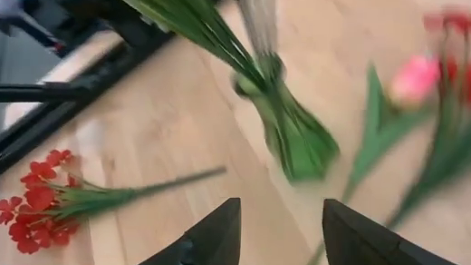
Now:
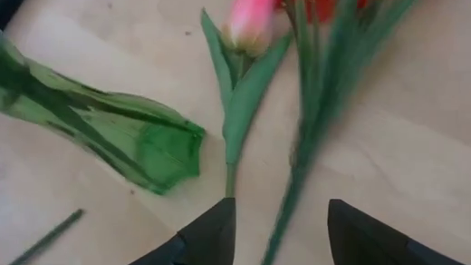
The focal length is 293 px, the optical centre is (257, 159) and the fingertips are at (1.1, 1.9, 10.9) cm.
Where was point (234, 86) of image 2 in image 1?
[378, 130]
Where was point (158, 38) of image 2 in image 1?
[325, 68]
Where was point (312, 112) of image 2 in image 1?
[432, 167]
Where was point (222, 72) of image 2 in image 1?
[372, 116]
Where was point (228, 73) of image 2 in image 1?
[377, 118]
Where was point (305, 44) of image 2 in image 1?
[446, 119]
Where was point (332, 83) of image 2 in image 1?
[458, 156]
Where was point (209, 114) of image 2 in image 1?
[347, 141]
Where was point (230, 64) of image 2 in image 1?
[381, 113]
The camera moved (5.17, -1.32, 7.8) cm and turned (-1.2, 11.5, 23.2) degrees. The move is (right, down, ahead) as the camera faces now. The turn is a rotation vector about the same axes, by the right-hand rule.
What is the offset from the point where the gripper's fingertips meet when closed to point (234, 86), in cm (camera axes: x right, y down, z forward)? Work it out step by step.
In image 1: (378, 130)
Lens distortion: small
With the camera's turn undone = (378, 130) rotated by (1.2, -11.5, -23.2) degrees = (295, 94)
Disparity in x = 295 - 234 = 61 px
Pixels from centre = 295 - 257 = 38 px
Depth = (focal length * move right - pixels from centre * move ahead) / disparity = (293 * 5.17 - 38 * 7.8) / 61 = (1514.81 - 296.4) / 61 = 1218.41 / 61 = 20.0 cm
Right of the camera = (x - centre x) * depth / focal length = (234 - 257) * 20.0 / 293 = -1.6 cm
Down from the camera = (y - centre y) * depth / focal length = (86 - 159) * 20.0 / 293 = -5.0 cm
Offset = (right, down, depth) - fingertips = (-1.6, -5.0, 20.0) - (1.1, 1.9, 10.9) = (-2.7, -6.9, 9.1) cm
Would closing now pinch that exact spot? no
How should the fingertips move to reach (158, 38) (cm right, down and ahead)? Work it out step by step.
In image 1: (325, 68)
Lens distortion: small
With the camera's turn undone = (325, 68) rotated by (1.2, -11.5, -23.2) degrees = (225, 55)
Disparity in x = 225 - 158 = 67 px
Pixels from centre = 225 - 257 = -32 px
Depth = (focal length * move right - pixels from centre * move ahead) / disparity = (293 * 5.17 - (-32) * 7.8) / 67 = (1514.81 - (-249.6)) / 67 = 1764.41 / 67 = 26.3 cm
Right of the camera = (x - centre x) * depth / focal length = (158 - 257) * 26.3 / 293 = -8.9 cm
Down from the camera = (y - centre y) * depth / focal length = (38 - 159) * 26.3 / 293 = -10.9 cm
Offset = (right, down, depth) - fingertips = (-8.9, -10.9, 26.3) - (1.1, 1.9, 10.9) = (-10.0, -12.8, 15.4) cm
Would closing now pinch that exact spot? no
